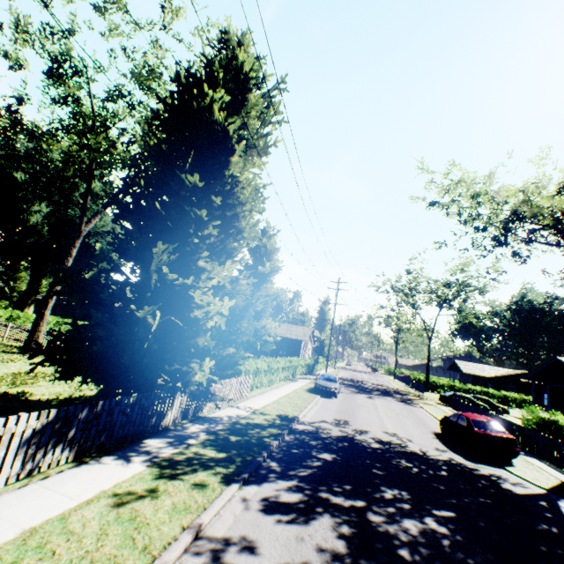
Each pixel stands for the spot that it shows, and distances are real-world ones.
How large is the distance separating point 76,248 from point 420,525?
74.8ft

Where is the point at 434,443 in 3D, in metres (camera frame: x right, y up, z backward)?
(7.60, -8.08, -14.09)

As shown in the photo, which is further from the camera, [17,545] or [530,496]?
[530,496]

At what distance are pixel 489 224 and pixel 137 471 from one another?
77.5ft

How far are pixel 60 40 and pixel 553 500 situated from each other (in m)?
29.7

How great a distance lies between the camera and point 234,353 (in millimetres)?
9344

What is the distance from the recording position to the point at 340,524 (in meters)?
5.95

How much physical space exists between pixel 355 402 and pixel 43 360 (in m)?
20.6

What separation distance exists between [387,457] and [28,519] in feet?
34.6

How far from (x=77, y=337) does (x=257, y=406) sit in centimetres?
967

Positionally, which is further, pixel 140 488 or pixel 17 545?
pixel 140 488

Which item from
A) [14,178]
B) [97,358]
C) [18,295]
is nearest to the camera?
[97,358]

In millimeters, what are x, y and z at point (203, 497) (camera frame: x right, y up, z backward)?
(-1631, -4456, -5832)

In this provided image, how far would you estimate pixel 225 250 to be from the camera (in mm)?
10680

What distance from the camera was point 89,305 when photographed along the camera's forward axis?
8672 millimetres

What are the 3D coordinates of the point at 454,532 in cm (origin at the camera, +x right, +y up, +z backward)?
(393, -571, -643)

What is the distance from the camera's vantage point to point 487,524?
704 centimetres

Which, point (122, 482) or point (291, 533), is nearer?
point (291, 533)

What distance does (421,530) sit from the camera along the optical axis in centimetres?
626

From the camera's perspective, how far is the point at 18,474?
564 centimetres

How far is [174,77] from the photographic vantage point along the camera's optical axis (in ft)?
31.2

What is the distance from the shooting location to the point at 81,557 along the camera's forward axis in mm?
3914

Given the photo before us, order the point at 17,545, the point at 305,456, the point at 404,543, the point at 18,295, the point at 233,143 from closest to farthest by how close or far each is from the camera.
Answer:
1. the point at 17,545
2. the point at 404,543
3. the point at 305,456
4. the point at 233,143
5. the point at 18,295
